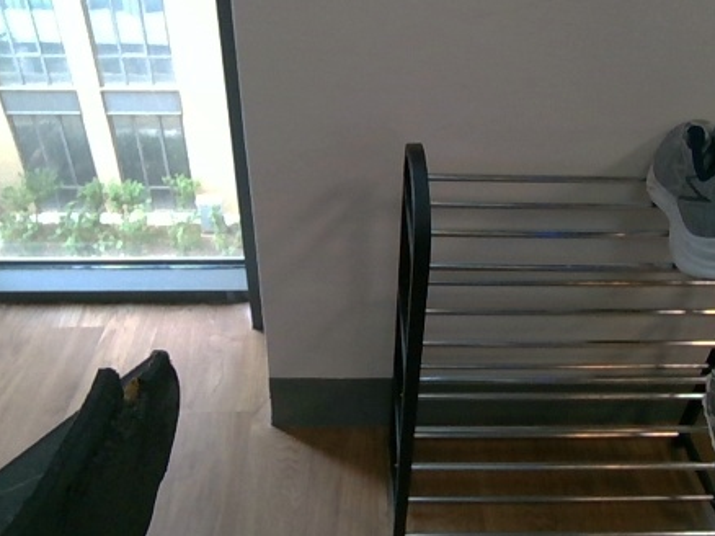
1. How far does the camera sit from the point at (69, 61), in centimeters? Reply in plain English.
The z-distance from the camera to the point at (69, 61) is 117.8 cm.
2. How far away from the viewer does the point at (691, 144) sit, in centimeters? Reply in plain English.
Measured from the camera, the point at (691, 144) is 63.0 cm away.
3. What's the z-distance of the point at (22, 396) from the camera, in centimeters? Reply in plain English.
The point at (22, 396) is at a depth of 121.6 cm.
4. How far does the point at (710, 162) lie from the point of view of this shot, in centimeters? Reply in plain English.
From the viewpoint of this photo, the point at (710, 162) is 60.5 cm away.
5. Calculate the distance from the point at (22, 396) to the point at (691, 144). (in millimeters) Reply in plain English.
A string stretched from the point at (22, 396) to the point at (691, 144) would measure 1169 mm.
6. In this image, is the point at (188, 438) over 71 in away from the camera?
nope
